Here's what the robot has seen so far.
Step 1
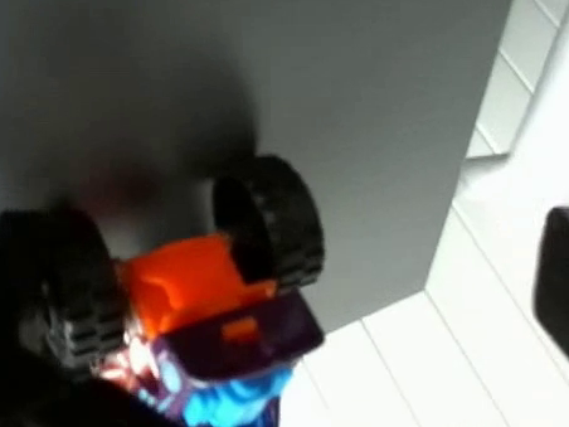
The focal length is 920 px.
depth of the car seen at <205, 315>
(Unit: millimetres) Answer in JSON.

{"answer_mm": 163}

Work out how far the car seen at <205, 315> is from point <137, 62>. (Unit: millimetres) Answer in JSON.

{"answer_mm": 49}

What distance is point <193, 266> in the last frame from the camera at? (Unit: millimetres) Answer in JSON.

{"answer_mm": 165}

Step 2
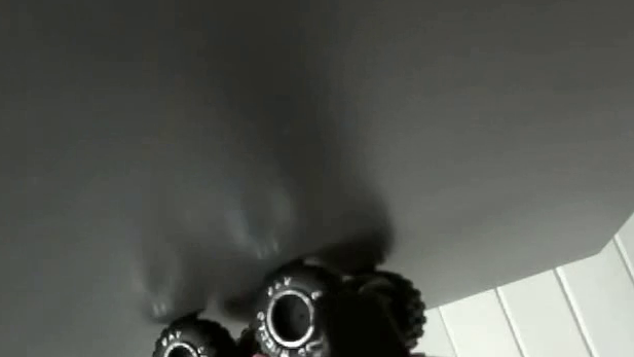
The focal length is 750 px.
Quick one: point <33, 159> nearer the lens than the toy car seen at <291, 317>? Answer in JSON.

{"answer": true}

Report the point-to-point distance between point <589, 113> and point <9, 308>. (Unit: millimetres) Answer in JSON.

{"answer_mm": 123}

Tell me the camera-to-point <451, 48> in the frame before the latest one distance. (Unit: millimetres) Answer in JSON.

{"answer_mm": 177}

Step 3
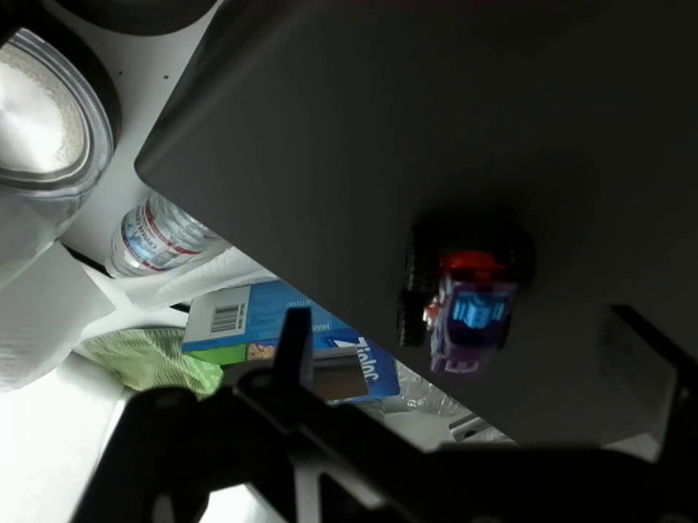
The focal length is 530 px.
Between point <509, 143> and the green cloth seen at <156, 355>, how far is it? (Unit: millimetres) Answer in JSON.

{"answer_mm": 567}

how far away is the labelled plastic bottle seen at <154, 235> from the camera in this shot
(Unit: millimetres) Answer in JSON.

{"answer_mm": 446}

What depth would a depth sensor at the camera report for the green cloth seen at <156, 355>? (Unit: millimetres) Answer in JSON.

{"answer_mm": 658}

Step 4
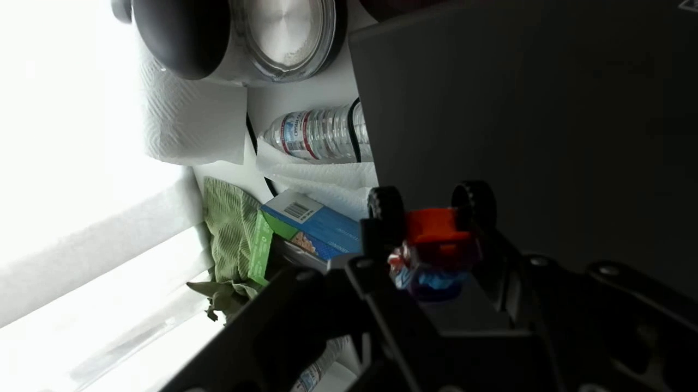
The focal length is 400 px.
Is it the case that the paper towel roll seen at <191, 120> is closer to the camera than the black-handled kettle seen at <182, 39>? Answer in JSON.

{"answer": false}

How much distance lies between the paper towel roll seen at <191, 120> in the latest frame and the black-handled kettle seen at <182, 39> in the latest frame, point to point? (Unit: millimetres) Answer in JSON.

{"answer_mm": 198}

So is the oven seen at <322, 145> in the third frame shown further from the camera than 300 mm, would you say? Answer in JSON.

{"answer": false}

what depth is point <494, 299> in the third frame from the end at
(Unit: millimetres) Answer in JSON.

{"answer_mm": 1098}

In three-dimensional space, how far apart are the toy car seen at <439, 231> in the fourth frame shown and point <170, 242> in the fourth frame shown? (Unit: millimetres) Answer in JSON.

{"answer_mm": 672}

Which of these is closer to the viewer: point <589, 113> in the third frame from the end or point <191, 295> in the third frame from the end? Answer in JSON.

{"answer": "point <589, 113> in the third frame from the end"}

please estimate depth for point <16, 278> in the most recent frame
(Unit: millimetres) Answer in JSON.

{"answer_mm": 549}

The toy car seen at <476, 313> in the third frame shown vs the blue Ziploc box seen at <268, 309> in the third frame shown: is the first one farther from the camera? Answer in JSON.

{"answer": false}

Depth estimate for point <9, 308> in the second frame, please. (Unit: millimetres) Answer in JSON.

{"answer_mm": 154}

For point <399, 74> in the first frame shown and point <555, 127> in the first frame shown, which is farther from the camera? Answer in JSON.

{"answer": "point <555, 127> in the first frame shown"}

